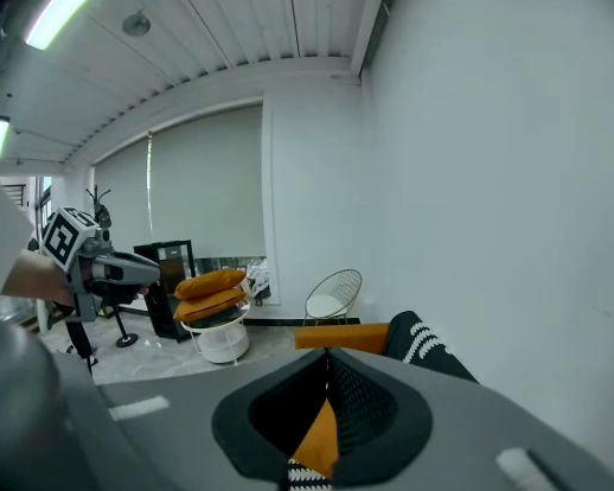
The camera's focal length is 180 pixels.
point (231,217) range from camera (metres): 1.87
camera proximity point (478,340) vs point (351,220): point (478,340)
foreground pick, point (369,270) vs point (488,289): point (488,289)
